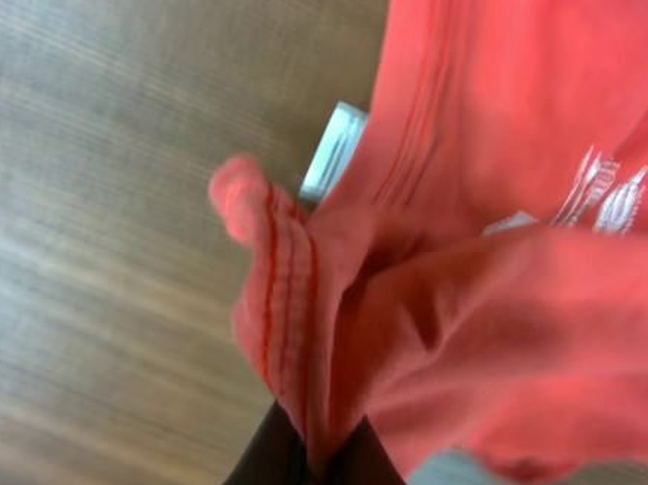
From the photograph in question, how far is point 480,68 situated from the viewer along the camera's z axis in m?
0.18

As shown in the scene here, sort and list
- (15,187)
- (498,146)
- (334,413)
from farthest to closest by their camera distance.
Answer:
(498,146) → (15,187) → (334,413)

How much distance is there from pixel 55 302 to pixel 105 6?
108 millimetres

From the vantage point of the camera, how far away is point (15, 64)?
0.15m

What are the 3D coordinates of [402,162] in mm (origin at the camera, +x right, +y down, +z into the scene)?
(30, -31, 186)

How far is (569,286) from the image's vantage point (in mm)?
206

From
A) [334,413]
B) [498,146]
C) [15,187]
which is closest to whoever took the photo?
[334,413]

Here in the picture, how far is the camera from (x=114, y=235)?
0.579 feet

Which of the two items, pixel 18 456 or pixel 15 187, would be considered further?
pixel 18 456

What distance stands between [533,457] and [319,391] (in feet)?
0.62

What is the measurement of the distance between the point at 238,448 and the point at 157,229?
4.15 inches

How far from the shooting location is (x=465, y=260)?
19.5 cm

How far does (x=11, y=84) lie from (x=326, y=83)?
107 millimetres

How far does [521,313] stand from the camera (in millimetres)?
203

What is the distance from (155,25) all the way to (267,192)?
0.223 feet

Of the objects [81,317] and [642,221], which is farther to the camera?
[642,221]

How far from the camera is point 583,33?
0.18 meters

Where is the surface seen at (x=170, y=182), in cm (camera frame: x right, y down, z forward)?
(-5.6, -2.2, 17.4)

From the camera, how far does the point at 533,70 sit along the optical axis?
0.18 m

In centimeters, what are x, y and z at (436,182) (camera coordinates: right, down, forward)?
(4.5, -2.4, 19.1)

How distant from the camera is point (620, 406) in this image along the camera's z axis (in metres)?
0.23

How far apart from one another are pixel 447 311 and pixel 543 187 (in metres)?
0.07

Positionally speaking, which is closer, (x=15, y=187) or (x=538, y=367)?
(x=15, y=187)
